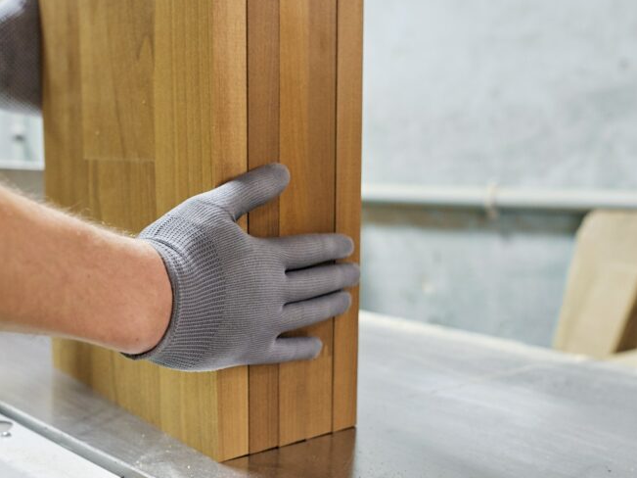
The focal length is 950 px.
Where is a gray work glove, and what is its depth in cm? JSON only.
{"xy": [245, 280], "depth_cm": 74.3}
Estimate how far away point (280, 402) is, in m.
0.81
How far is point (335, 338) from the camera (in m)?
0.85
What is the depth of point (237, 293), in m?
0.74
